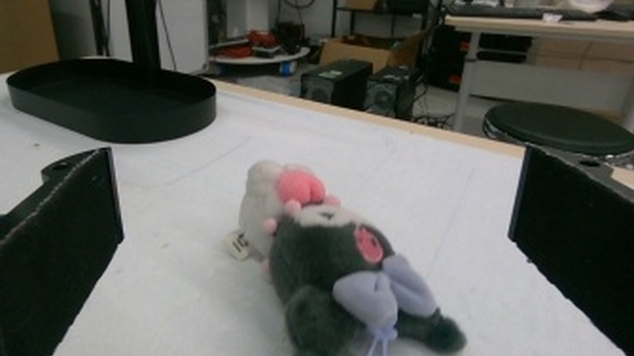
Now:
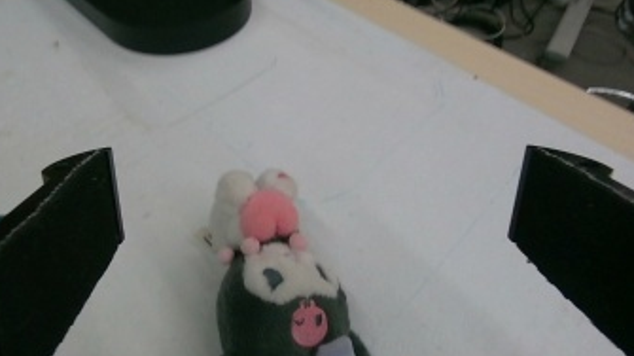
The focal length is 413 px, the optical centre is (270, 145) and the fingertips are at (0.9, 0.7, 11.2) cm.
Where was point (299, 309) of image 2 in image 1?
[356, 231]
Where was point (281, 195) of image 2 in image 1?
[306, 172]
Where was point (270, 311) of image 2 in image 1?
[333, 232]
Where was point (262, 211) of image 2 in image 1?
[296, 178]
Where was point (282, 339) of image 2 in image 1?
[352, 251]
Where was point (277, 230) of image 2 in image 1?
[311, 195]
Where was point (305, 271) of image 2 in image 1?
[348, 212]
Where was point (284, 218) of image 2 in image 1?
[315, 185]
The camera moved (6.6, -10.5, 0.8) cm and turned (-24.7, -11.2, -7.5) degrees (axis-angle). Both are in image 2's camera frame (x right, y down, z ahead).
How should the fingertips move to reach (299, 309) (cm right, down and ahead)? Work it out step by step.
Same point in image 1: (356, 231)
Lens distortion: small
Without the rotation = (356, 231) rotated by (24.7, 11.2, 7.5) degrees = (445, 67)
Shift in y = 67 - 309 = -242 px
Pixels from centre = 67 - 145 = -78 px
Depth = (focal length * move down - pixels from centre * move ahead) / shift = (413 * (-10.5) - (-78) * 0.8) / (-242) = (-4336.5 - (-62.4)) / (-242) = -4274.1 / (-242) = 17.7 cm
Right of the camera = (x - centre x) * depth / focal length = (299 - 270) * 17.7 / 413 = 1.2 cm
Down from the camera = (y - centre y) * depth / focal length = (309 - 145) * 17.7 / 413 = 7.0 cm
From the fingertips = (right, down, depth) - fingertips = (1.2, 7.0, 17.7) - (0.9, 0.7, 11.2) = (0.3, 6.3, 6.5) cm
If I closed now, would that point be between the fingertips? no
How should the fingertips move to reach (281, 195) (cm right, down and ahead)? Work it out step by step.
Same point in image 1: (306, 172)
Lens distortion: small
Without the rotation = (306, 172) rotated by (24.7, 11.2, 7.5) degrees = (405, -5)
Shift in y = -5 - 195 = -200 px
Pixels from centre = -5 - 145 = -150 px
Depth = (focal length * move down - pixels from centre * move ahead) / shift = (413 * (-10.5) - (-150) * 0.8) / (-200) = (-4336.5 - (-120)) / (-200) = -4216.5 / (-200) = 21.1 cm
Right of the camera = (x - centre x) * depth / focal length = (281 - 270) * 21.1 / 413 = 0.6 cm
Down from the camera = (y - centre y) * depth / focal length = (195 - 145) * 21.1 / 413 = 2.6 cm
From the fingertips = (right, down, depth) - fingertips = (0.6, 2.6, 21.1) - (0.9, 0.7, 11.2) = (-0.3, 1.9, 9.9) cm
If I closed now, would that point be between the fingertips? no
